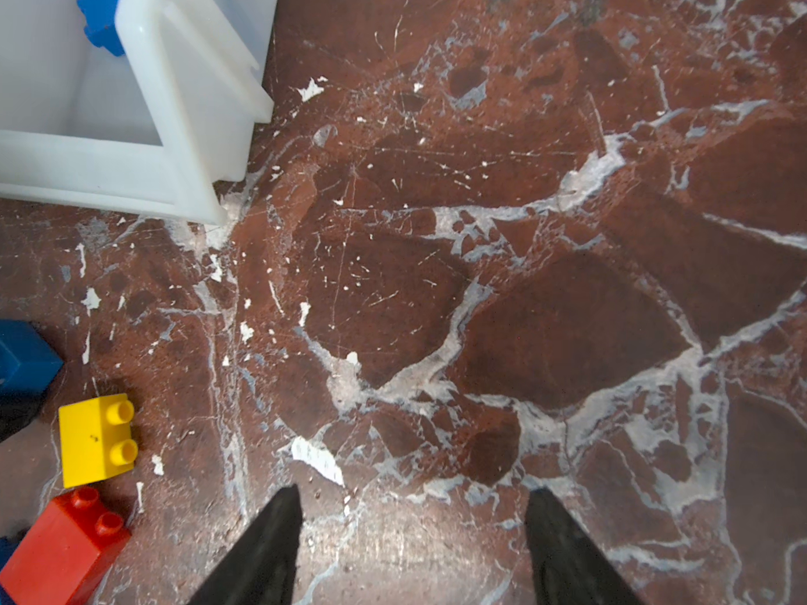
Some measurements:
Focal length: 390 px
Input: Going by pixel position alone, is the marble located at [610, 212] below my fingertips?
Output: no
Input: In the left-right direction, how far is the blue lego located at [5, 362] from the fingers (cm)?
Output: left 17.8
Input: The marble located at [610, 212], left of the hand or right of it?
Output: right
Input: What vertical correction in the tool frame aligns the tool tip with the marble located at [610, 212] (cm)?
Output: up 3.8
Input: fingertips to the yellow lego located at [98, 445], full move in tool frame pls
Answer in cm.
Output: left 13.3, down 4.4, forward 5.5
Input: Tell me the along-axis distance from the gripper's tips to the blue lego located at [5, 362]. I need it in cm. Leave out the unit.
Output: 7.4
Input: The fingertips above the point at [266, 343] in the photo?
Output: no
